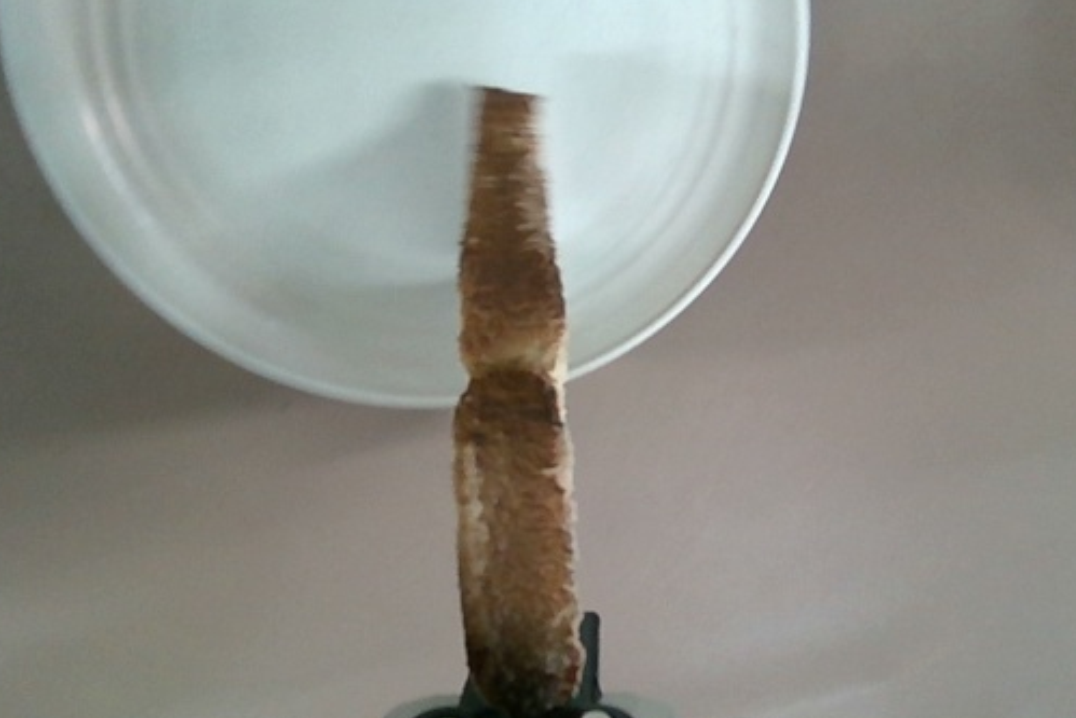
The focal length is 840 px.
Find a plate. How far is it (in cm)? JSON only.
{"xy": [255, 14], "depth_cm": 20.7}
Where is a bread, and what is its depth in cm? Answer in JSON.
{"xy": [514, 488], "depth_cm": 11.7}
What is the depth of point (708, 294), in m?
0.299
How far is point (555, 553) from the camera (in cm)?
11.8
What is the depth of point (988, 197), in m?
0.302
